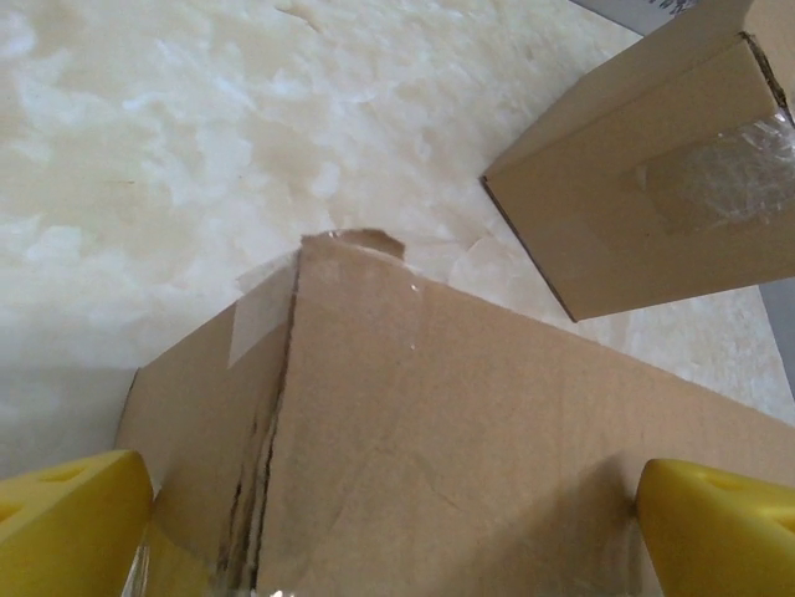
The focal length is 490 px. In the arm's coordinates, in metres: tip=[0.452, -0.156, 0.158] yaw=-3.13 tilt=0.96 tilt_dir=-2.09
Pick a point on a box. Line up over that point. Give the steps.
Box: at (644, 193)
Spot straight below the gripper: (393, 481)
Gap right in the picture ~ 0.203 m
Gap up in the picture ~ 0.154 m
Picture right, in the arm's axes = (cos(yaw), sin(yaw)) = (cos(-3.13), sin(-3.13)) = (-1.000, -0.012)
Picture up, in the arm's axes = (-sin(yaw), cos(yaw)) = (0.012, -1.000)
Move = gap right * picture right + gap up * picture up = 0.203 * (-1.000, -0.012) + 0.154 * (0.012, -1.000) = (-0.201, -0.156) m
New position = tip + move = (0.452, -0.156) + (-0.201, -0.156) = (0.251, -0.312) m
Distance to move = sqrt((-0.201)**2 + (-0.156)**2) = 0.254 m
Already lined up (within 0.02 m)? 0.254 >= 0.02, so no
